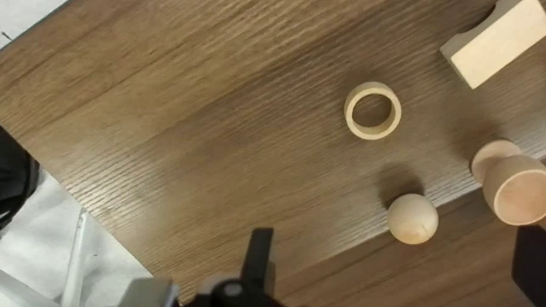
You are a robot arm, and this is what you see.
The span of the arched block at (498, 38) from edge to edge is 3.3 cm.
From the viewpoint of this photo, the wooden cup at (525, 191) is 32.7 cm away.
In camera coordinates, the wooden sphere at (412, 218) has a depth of 35.2 cm.
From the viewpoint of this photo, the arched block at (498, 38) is 28.9 cm away.
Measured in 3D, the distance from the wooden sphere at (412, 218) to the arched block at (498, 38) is 14.3 cm.
